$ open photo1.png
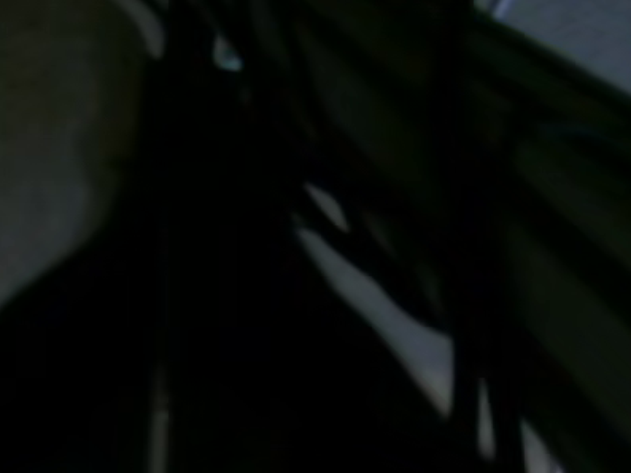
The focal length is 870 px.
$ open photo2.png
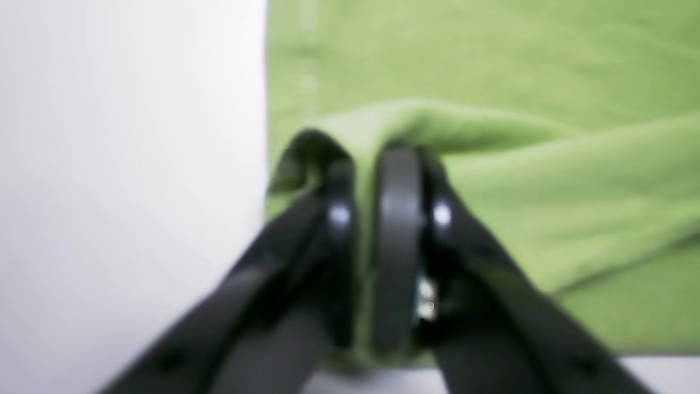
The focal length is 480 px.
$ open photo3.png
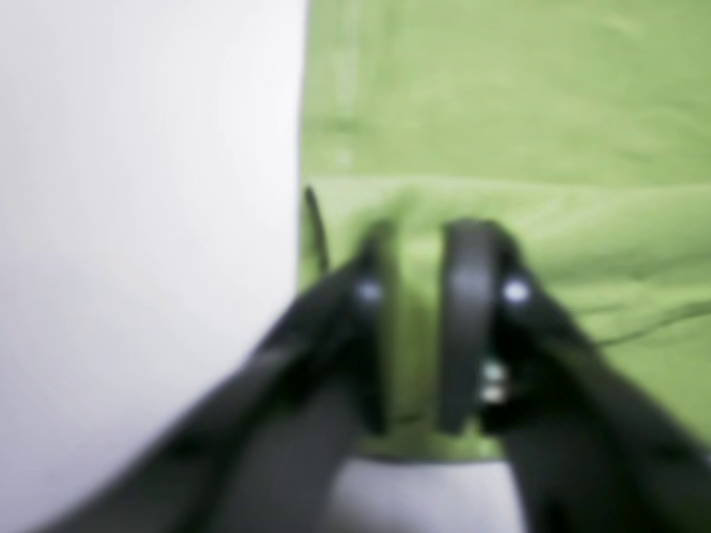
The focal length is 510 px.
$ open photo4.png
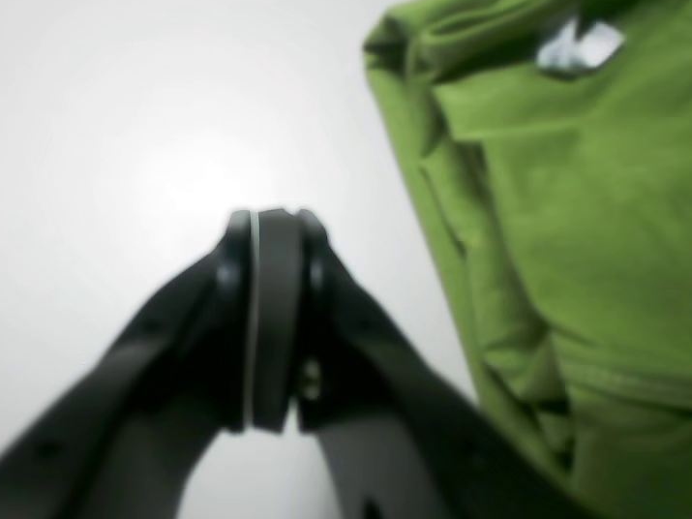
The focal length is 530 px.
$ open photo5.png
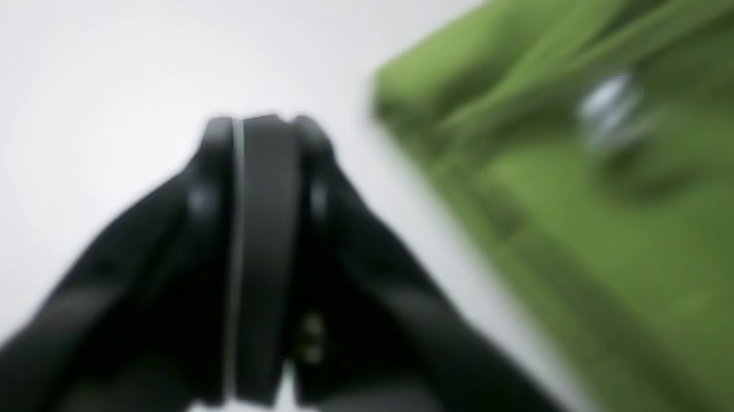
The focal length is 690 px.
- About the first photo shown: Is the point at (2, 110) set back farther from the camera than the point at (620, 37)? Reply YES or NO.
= NO
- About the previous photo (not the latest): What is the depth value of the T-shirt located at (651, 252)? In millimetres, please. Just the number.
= 149
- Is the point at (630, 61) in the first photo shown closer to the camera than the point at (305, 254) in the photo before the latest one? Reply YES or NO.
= NO
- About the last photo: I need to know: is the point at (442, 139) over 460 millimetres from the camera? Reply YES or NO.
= NO
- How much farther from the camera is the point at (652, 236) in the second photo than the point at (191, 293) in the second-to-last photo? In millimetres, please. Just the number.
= 75
